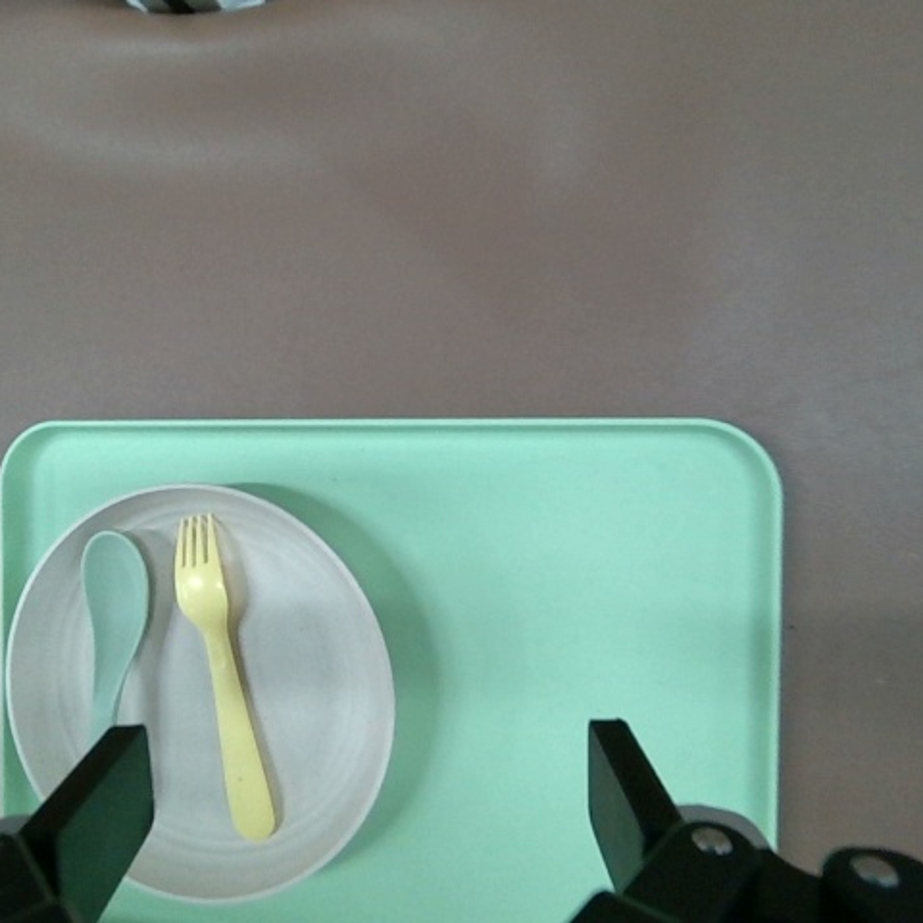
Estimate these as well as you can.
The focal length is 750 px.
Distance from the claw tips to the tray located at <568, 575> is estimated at 18.6 cm.
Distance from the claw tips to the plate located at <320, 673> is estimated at 19.9 cm.
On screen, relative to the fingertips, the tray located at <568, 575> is higher.
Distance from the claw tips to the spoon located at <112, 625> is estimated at 25.9 cm.
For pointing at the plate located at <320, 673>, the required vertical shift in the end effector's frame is down.
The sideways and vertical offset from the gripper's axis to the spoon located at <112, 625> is 14.4 cm to the left and 4.7 cm down.
